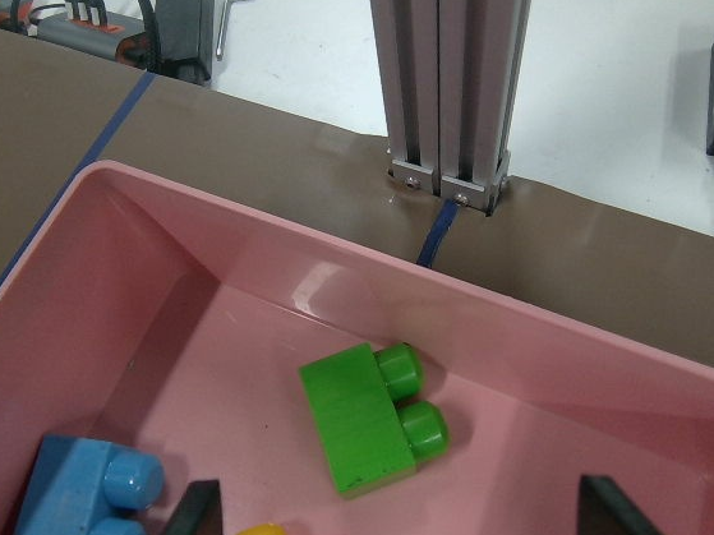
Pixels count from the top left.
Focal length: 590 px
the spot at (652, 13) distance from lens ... 19.5 inches.
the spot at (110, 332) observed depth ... 12.7 inches.
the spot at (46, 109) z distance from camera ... 17.4 inches.
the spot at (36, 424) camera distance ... 11.5 inches.
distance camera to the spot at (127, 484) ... 11.3 inches.
